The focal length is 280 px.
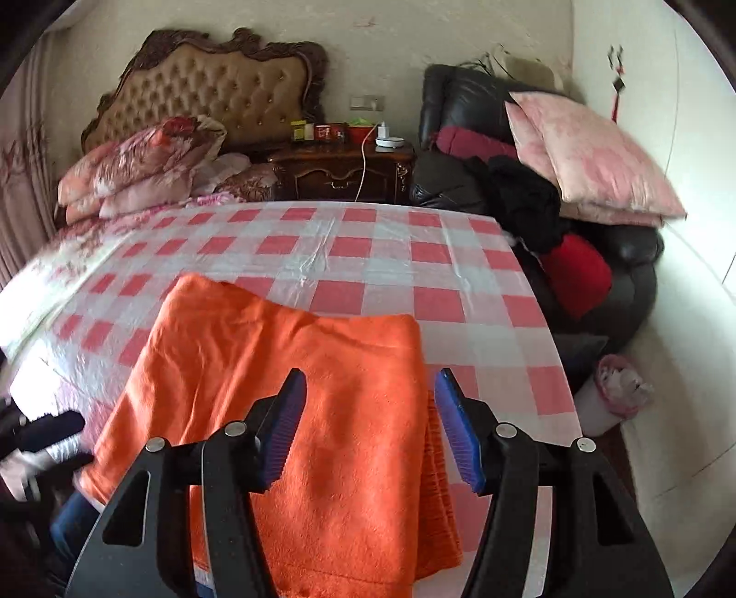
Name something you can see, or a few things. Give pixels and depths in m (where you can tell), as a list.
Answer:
- pink pillow [598,161]
- dark wooden nightstand [343,173]: 1.014 m
- black sofa [465,111]: 0.878 m
- counter [483,295]: 0.329 m
- tufted headboard [212,88]: 1.014 m

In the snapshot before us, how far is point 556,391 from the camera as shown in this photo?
0.740 feet

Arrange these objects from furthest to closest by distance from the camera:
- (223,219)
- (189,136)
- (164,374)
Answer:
(189,136) > (223,219) > (164,374)

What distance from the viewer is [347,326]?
0.240 meters

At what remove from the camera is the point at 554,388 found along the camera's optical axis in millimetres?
229

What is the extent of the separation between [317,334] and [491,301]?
21.0 cm

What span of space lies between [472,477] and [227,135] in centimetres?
172.0

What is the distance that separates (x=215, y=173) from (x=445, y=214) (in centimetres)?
114.5

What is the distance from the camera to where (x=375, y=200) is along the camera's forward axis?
1.096 metres

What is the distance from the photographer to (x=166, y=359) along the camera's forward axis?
209 millimetres

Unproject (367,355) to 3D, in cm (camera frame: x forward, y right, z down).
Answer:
(21.7, -0.2, 3.9)

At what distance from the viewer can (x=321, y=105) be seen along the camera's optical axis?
1.187 m

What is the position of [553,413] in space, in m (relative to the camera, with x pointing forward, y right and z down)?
(0.208, 0.170, 0.101)

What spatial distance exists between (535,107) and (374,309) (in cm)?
91.6

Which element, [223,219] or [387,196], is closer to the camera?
[223,219]

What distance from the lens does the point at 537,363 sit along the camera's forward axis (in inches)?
9.94

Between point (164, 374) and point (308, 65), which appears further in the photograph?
point (308, 65)

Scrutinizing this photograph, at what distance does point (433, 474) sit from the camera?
150 millimetres
